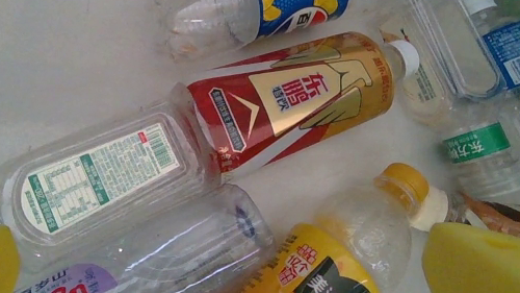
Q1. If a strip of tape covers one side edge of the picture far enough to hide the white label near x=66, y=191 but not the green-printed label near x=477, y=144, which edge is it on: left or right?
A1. left

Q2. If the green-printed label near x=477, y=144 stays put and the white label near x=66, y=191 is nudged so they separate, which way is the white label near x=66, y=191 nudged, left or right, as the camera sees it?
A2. left

